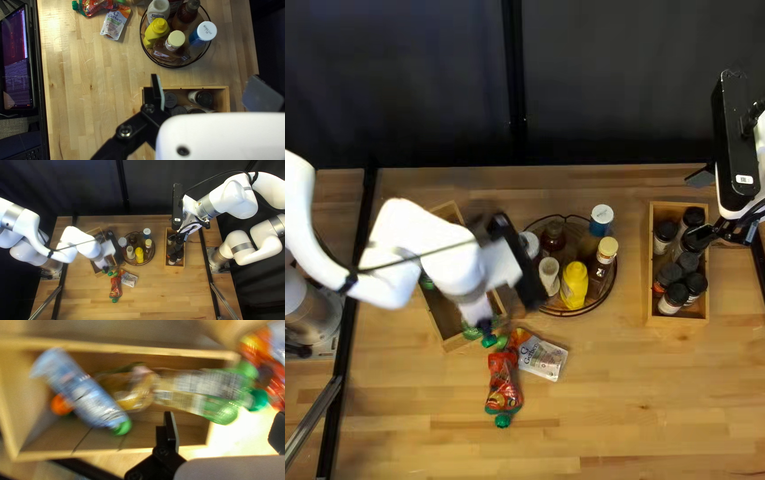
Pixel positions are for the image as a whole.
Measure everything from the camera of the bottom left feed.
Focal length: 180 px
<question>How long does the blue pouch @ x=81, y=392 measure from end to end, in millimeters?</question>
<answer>153 mm</answer>
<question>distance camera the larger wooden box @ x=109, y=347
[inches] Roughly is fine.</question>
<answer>8 in</answer>
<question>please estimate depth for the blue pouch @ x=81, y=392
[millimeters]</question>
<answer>217 mm</answer>
